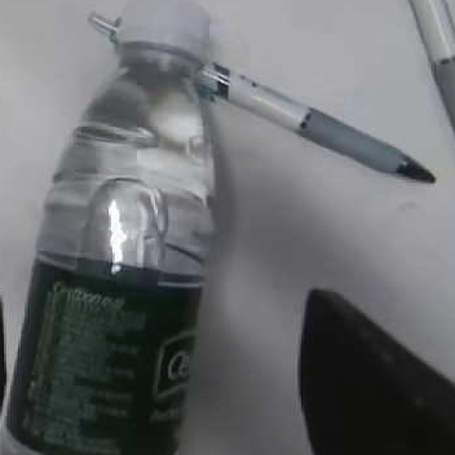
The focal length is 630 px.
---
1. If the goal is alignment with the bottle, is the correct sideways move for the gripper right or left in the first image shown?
left
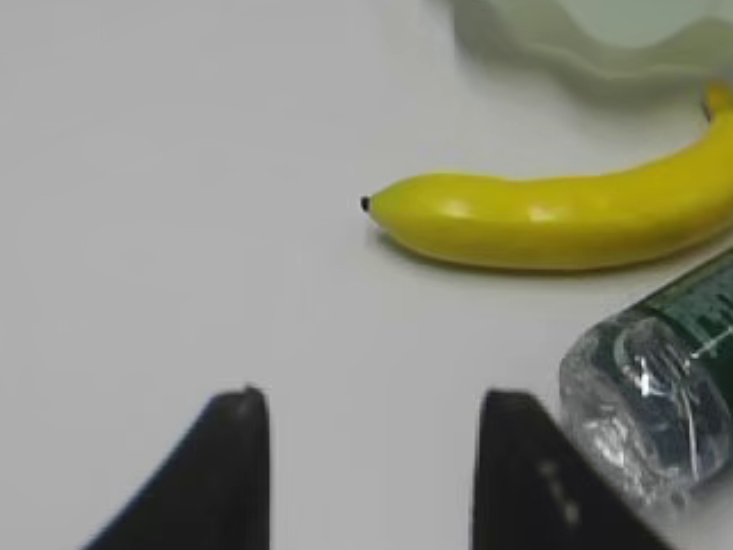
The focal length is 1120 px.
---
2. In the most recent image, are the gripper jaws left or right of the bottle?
left
